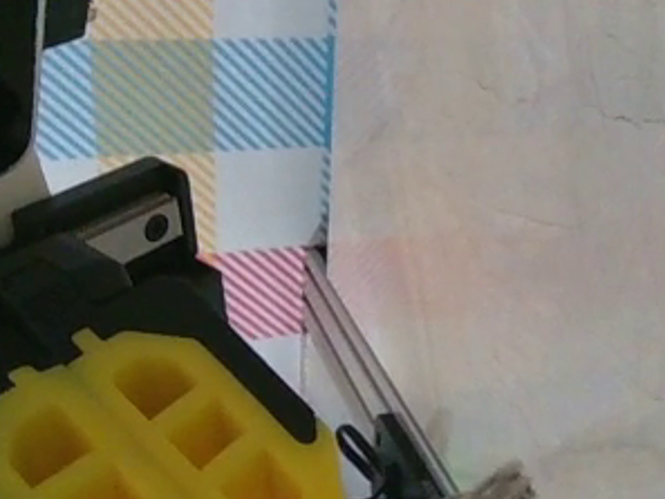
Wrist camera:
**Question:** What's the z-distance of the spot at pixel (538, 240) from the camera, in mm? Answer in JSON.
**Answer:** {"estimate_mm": 356}

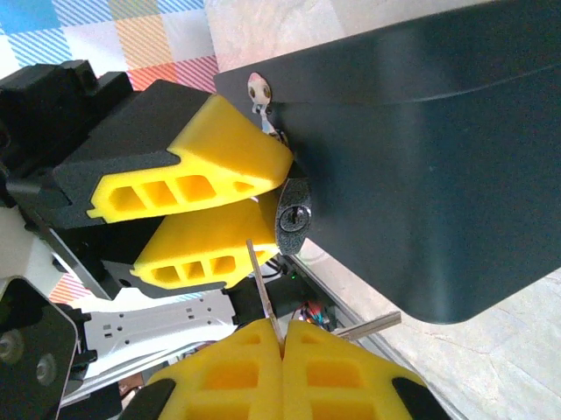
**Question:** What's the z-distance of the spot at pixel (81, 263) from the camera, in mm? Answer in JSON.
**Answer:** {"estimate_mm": 135}

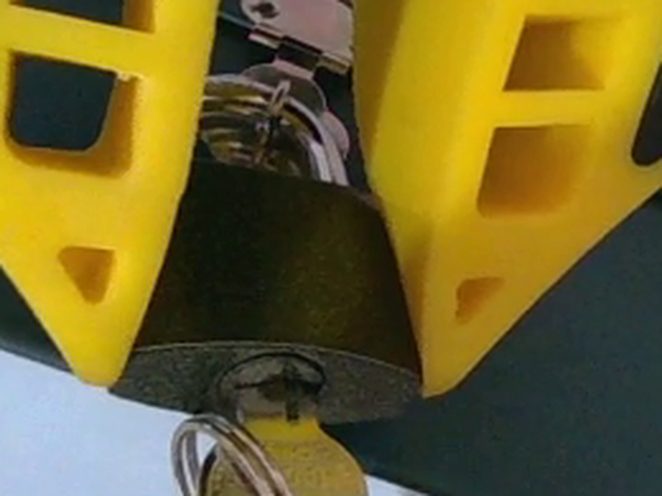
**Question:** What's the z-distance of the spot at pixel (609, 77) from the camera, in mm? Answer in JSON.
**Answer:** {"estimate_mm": 92}

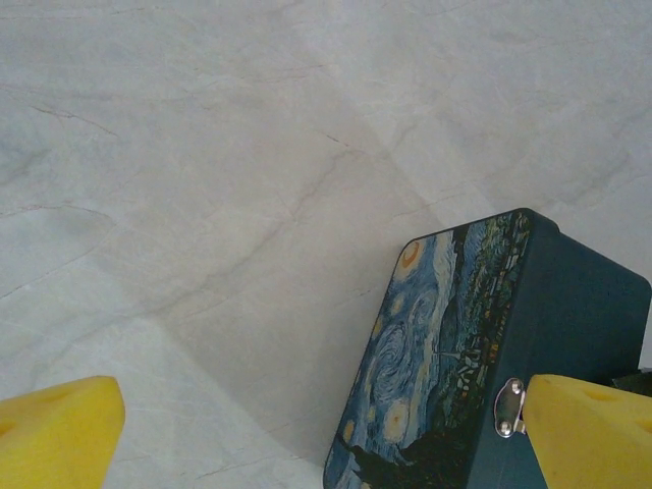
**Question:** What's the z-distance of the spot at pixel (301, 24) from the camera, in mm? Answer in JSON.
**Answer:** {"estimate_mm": 302}

